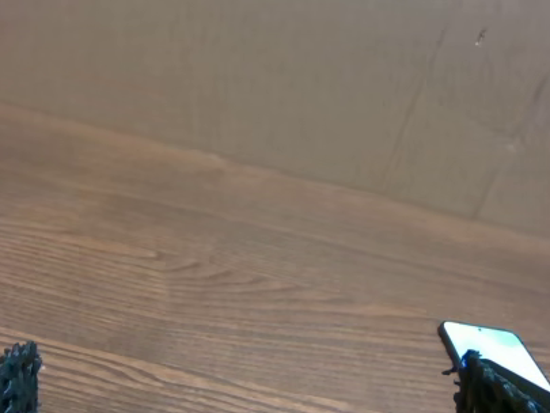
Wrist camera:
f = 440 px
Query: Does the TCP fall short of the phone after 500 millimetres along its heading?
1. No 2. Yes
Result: 1
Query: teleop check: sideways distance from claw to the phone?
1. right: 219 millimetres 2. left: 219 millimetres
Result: 1
